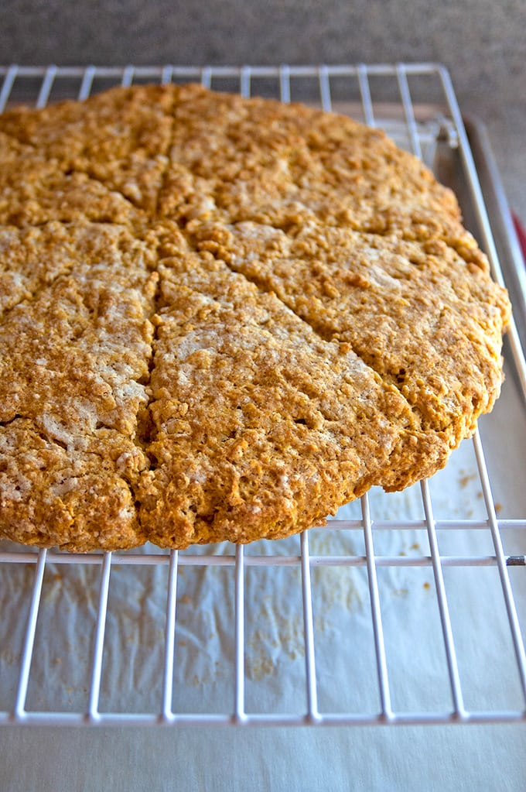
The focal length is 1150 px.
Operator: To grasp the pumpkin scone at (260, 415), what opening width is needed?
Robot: ~8.5 cm
